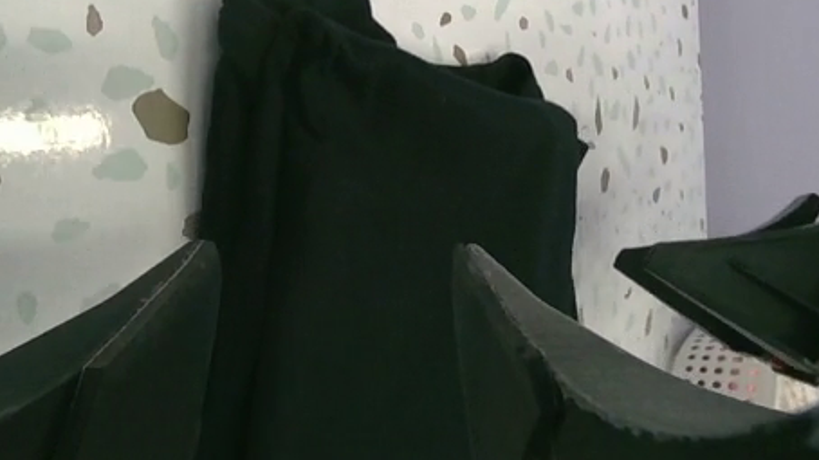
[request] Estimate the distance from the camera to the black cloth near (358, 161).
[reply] around 0.252 m
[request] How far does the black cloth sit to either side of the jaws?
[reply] right 0.004 m
